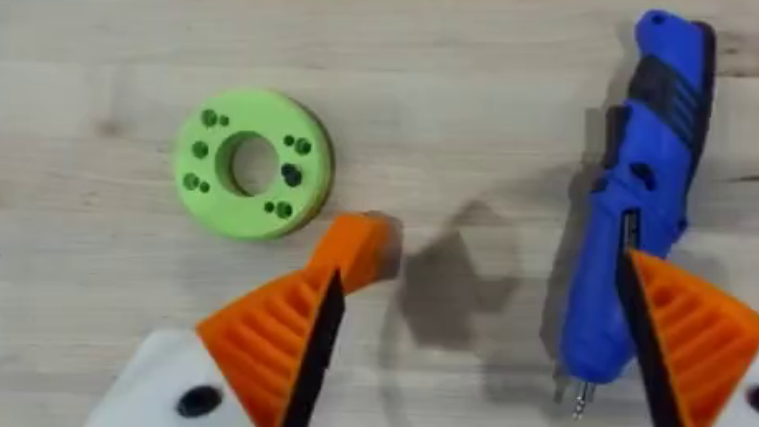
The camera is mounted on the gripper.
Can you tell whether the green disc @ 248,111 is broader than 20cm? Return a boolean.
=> False
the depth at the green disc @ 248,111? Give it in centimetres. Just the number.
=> 35.0
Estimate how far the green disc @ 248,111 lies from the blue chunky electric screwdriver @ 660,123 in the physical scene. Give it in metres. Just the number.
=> 0.231
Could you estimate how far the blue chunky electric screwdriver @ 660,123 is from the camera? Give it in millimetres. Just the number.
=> 321
